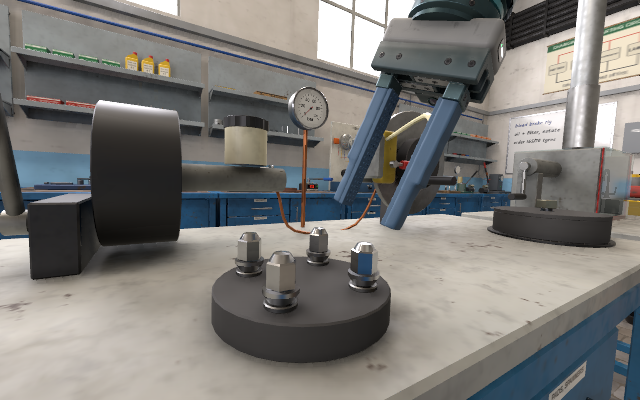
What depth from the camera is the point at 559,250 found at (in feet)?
1.635

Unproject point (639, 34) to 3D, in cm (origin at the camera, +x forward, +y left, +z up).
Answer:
(323.0, -375.7, 194.6)

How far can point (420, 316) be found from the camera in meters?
0.234

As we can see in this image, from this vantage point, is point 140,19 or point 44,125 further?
point 140,19

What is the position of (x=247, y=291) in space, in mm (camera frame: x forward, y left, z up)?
(213, 56, -71)

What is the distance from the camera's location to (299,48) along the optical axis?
9.199 feet

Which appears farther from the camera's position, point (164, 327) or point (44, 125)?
point (44, 125)

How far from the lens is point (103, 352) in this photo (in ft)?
0.569

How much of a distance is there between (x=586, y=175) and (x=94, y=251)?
134.6cm

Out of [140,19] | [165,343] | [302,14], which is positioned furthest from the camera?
[302,14]

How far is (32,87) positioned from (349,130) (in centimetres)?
248.6

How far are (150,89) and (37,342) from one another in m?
2.453

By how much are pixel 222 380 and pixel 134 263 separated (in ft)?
0.869

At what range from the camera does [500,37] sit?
0.564ft

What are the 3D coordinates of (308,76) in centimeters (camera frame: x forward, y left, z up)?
(288.2, 12.1, 129.6)

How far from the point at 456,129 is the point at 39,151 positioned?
4689mm

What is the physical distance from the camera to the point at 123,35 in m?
2.024

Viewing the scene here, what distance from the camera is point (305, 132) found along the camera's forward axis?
2.057 feet

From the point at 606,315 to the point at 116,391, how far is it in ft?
1.632

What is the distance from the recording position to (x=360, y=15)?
3.262 metres

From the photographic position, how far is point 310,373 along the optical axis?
0.528 ft

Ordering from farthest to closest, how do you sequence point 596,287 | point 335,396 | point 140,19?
point 140,19 > point 596,287 > point 335,396

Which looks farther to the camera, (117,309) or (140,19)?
(140,19)
